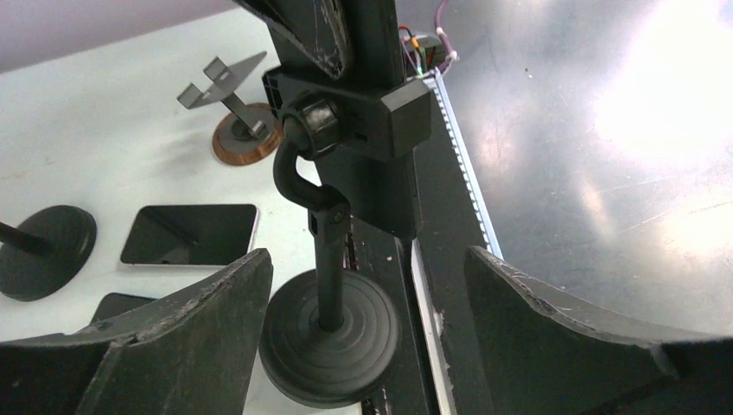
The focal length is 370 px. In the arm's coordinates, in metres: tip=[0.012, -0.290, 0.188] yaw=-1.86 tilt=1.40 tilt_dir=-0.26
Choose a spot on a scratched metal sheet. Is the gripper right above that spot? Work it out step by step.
Scratched metal sheet: pixel (589, 82)
Where the gripper would land: (406, 336)
Offset right in the image ≈ 0.207 m
Offset up in the image ≈ 0.250 m
Image right, in the arm's axes = (cos(yaw), sin(yaw)) = (cos(-1.86), sin(-1.86)) = (-0.285, -0.958)
Image up, in the arm's axes = (-sin(yaw), cos(yaw)) = (0.958, -0.285)
Move = offset right × image right + offset up × image up = 0.207 × (-0.285, -0.958) + 0.250 × (0.958, -0.285) = (0.181, -0.270) m
New position = tip + move = (0.012, -0.290) + (0.181, -0.270) = (0.193, -0.560) m
Distance to move = √(0.181² + (-0.270)²) = 0.325 m
Lined up (within 0.02 m)? 0.325 ≥ 0.02, so no
